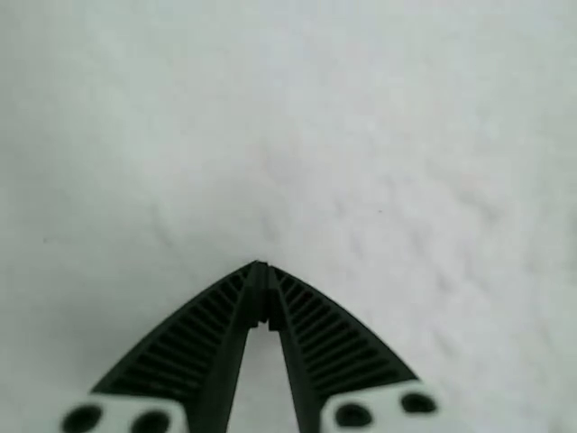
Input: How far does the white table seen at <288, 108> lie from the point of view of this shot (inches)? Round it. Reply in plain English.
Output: Looking through the camera, the white table seen at <288, 108> is about 5 inches away.
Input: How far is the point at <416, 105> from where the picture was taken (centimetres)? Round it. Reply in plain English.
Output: In this image, the depth of the point at <416, 105> is roughly 11 centimetres.
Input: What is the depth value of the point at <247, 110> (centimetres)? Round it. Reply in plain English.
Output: The range from the camera to the point at <247, 110> is 11 centimetres.
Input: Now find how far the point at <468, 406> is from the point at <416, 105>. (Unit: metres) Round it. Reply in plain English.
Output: Between the point at <416, 105> and the point at <468, 406>, the distance is 0.09 metres.
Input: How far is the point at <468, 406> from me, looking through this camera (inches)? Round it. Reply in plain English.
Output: Along the camera's viewing axis, the point at <468, 406> is 5 inches out.
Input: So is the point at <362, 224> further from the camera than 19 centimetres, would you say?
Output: no
